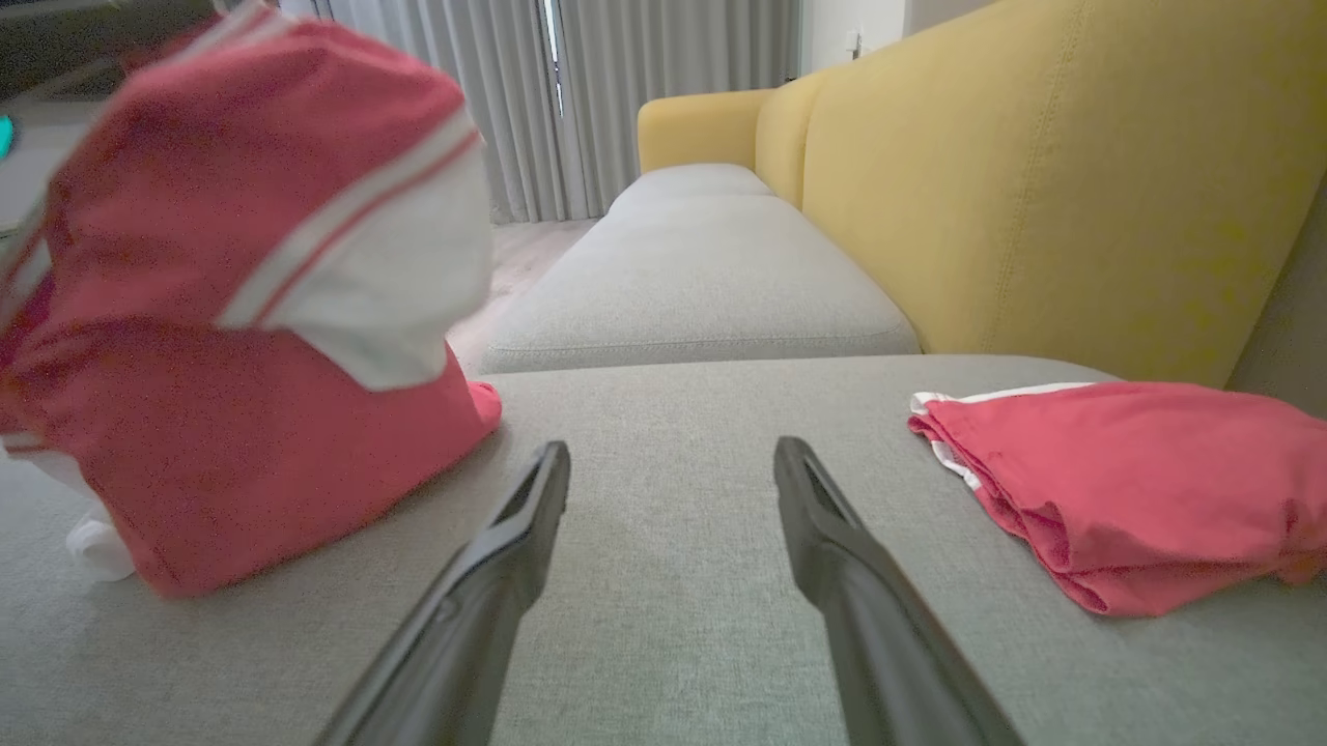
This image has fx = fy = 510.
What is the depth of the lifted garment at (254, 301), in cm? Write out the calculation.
True size ~ 19.0 cm
Edges: (117, 92), (390, 507)
Size in the image = sqrt((390 - 117)**2 + (507 - 92)**2) = 497 px
Distance = focal length * true size / size in the image = 510 * 19.0 / 497 = 19.5 cm
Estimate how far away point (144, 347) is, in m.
0.182
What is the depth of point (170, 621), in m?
0.222
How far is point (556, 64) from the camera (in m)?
3.188
